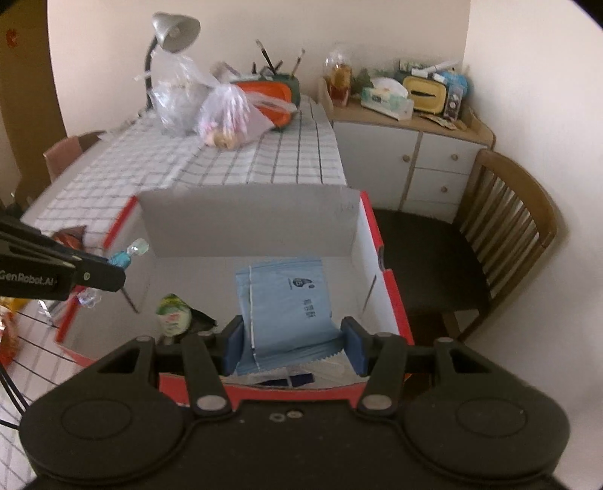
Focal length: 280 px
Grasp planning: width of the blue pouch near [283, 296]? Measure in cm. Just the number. 4.3
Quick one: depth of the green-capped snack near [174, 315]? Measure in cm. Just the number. 24.6
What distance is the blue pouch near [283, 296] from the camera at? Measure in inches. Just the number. 5.5
